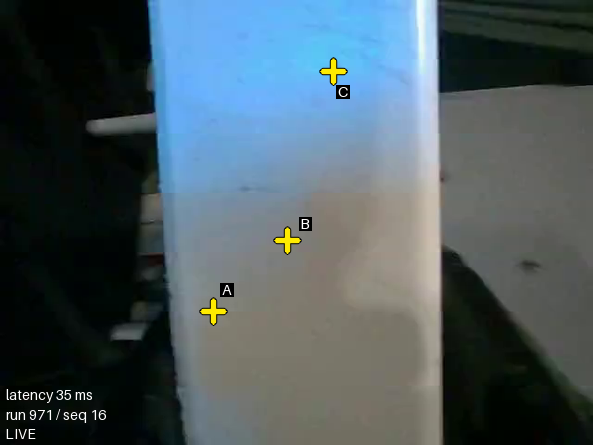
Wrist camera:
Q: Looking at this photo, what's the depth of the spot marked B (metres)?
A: I'd say 0.071 metres.
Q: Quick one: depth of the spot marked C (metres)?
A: About 0.067 metres from the camera.
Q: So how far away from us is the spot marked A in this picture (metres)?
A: 0.072 metres.
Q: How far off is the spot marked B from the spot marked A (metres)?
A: Looks like 0.020 metres.
